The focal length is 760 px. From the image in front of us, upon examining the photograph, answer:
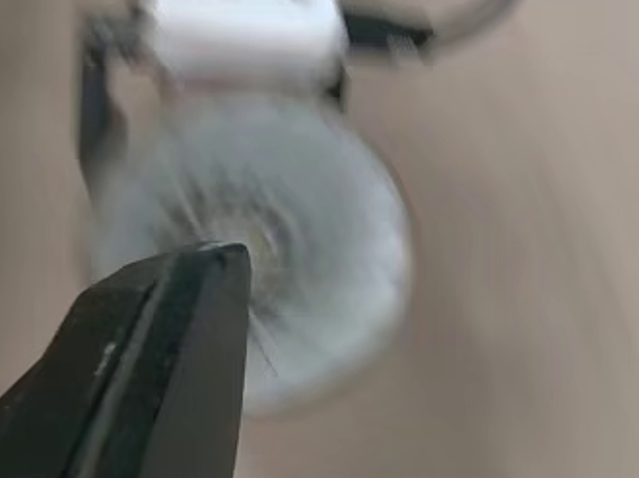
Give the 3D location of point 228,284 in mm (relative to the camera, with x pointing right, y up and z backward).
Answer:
(-11, -5, -93)

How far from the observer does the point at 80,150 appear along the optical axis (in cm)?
23.6

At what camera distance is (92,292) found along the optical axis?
0.078 meters

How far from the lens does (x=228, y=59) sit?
0.589ft

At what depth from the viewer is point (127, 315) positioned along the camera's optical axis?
73mm

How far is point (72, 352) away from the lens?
6.9 centimetres

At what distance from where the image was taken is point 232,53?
178 mm

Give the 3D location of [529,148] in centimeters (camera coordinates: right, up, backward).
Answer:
(12.0, 5.2, -42.4)

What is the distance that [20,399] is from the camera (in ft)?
0.215

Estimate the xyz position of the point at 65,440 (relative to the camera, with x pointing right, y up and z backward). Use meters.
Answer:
(-0.019, -0.015, -0.061)

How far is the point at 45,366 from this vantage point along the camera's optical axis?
0.225 ft

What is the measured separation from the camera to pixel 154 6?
0.559ft
